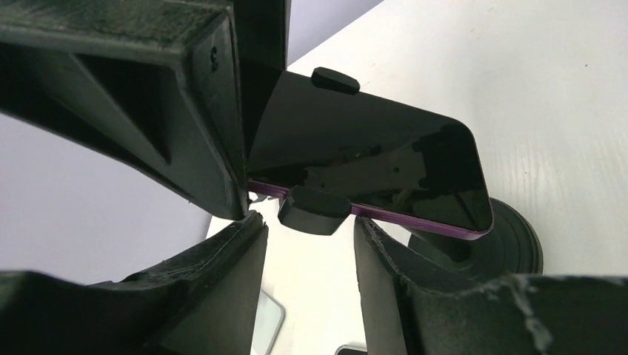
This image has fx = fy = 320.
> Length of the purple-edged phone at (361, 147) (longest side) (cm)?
I'd say 10.7 cm.
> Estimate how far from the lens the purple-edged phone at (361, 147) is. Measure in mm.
The camera is 139 mm from the purple-edged phone at (361, 147).
